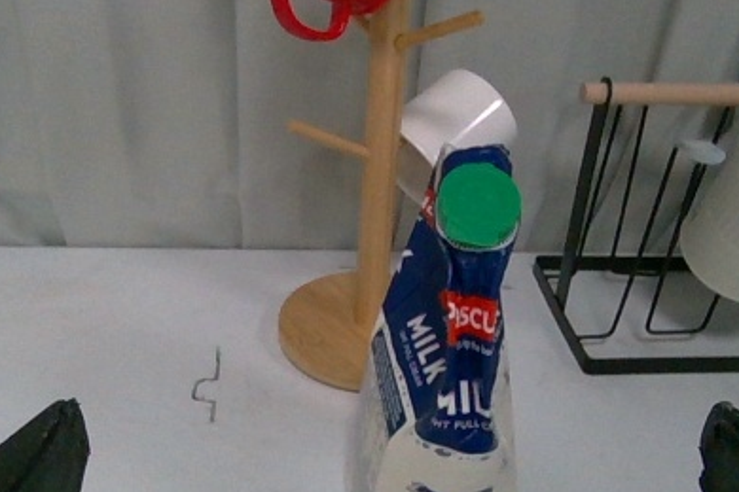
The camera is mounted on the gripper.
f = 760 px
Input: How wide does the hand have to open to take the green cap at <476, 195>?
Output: It's about 2.9 cm across.
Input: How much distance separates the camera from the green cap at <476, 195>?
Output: The green cap at <476, 195> sits about 25.5 cm away.
